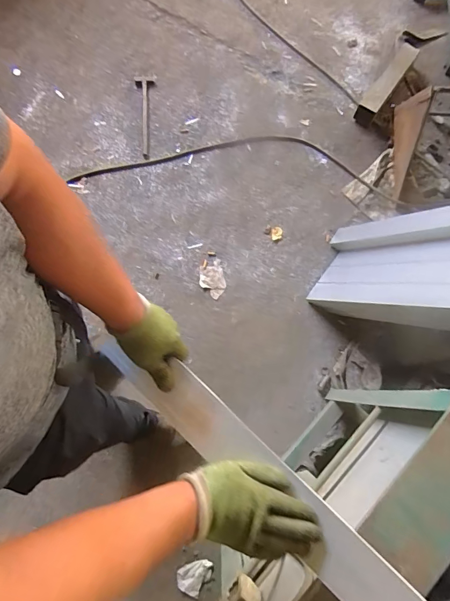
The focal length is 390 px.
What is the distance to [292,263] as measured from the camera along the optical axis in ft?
4.619

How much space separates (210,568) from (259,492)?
0.901m

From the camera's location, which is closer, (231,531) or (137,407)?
(231,531)

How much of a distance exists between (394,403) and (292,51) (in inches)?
56.06

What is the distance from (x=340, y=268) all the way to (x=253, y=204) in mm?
404

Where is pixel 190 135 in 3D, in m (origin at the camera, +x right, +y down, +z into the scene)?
(-0.134, -0.645, 1.526)

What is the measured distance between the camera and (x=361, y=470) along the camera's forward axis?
2.725 ft

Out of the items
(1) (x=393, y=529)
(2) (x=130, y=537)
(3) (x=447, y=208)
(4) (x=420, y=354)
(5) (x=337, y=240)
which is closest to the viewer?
(2) (x=130, y=537)

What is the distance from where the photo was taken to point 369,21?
153.9 cm

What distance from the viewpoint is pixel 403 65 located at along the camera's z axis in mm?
1398

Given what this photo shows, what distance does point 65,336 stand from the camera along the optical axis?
0.529m

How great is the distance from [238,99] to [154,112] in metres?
0.334

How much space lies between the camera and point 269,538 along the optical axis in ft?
1.712

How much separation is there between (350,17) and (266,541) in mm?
1861

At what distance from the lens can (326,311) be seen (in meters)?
1.372

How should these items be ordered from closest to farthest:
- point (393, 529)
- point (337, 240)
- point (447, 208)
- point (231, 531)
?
point (231, 531) < point (393, 529) < point (447, 208) < point (337, 240)

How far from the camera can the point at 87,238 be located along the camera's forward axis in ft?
1.534

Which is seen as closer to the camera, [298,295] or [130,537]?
[130,537]

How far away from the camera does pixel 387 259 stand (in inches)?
44.25

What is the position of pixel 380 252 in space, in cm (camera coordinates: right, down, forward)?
(47.5, -14.6, 118.6)

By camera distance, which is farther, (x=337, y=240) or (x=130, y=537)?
(x=337, y=240)

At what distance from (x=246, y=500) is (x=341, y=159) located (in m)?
1.304

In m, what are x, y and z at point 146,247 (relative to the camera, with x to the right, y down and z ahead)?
(-0.288, -0.197, 1.437)
